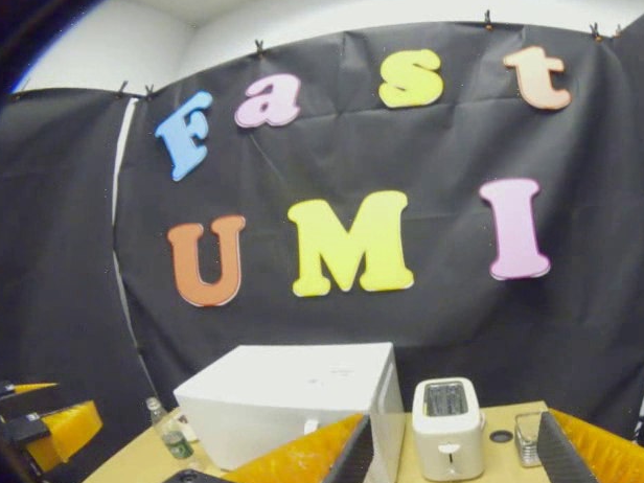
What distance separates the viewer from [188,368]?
1.134 metres

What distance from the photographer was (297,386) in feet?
1.832

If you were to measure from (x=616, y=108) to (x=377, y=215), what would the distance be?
0.870 meters

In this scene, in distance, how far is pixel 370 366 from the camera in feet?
1.972

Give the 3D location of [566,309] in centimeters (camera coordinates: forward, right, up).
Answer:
(74.3, 67.7, -20.9)

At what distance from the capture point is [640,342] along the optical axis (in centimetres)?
62.8

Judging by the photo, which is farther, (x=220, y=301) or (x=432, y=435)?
(x=220, y=301)

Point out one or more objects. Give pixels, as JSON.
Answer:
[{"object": "bottle", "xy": [169, 437]}]

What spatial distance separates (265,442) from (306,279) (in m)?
0.580

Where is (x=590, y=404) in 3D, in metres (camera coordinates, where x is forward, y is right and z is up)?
(0.680, 0.804, -0.578)

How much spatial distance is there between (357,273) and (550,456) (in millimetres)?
886

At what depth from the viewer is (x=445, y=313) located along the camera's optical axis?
86.0 centimetres

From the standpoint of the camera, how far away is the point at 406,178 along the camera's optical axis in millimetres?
944

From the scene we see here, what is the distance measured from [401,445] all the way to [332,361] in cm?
28.6

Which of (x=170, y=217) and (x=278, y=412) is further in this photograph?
(x=170, y=217)

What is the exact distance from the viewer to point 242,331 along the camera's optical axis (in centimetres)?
107.1

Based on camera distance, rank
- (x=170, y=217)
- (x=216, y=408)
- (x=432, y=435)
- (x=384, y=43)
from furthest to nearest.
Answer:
(x=170, y=217), (x=384, y=43), (x=216, y=408), (x=432, y=435)

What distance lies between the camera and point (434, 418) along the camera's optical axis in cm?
49.4
